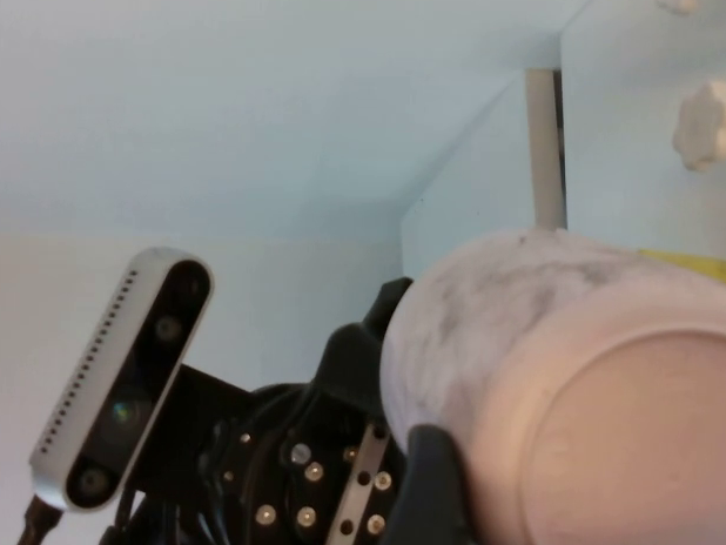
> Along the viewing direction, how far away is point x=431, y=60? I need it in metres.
About 0.765 m.
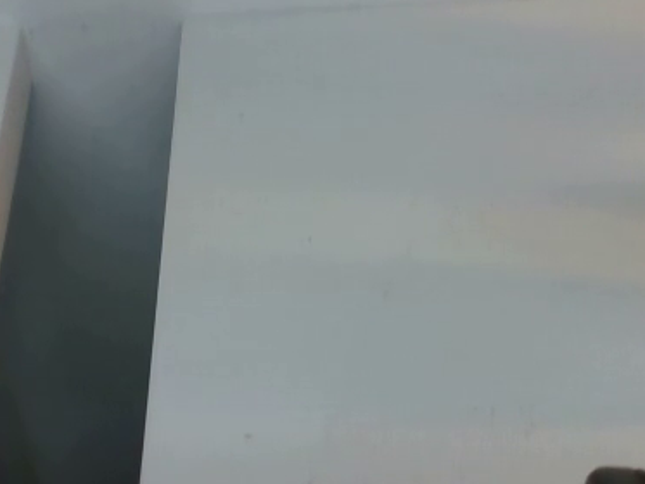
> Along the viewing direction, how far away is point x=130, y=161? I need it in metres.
About 0.662 m.
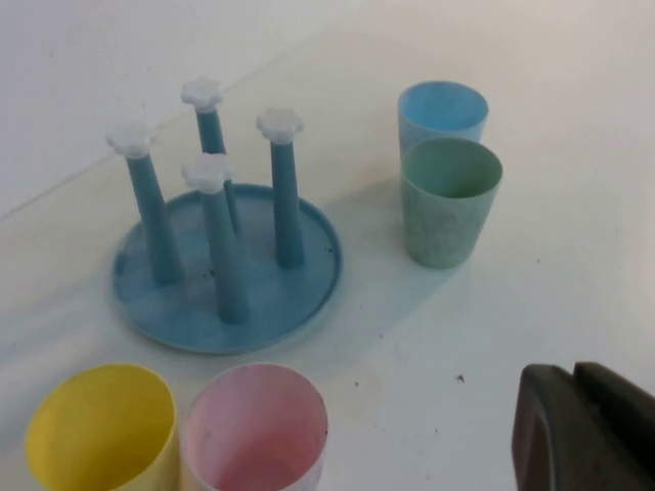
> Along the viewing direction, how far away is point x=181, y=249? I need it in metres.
About 0.538 m.
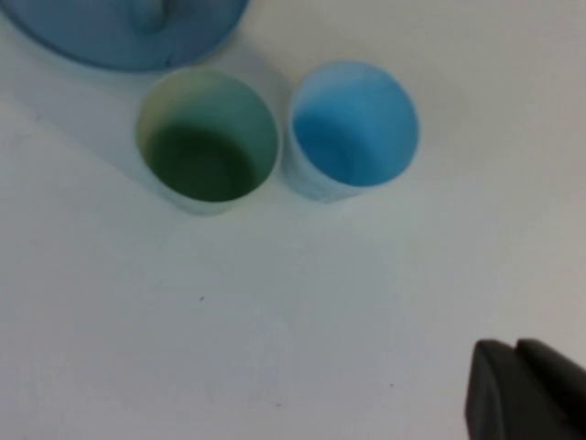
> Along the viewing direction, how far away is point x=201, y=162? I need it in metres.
About 0.373 m.
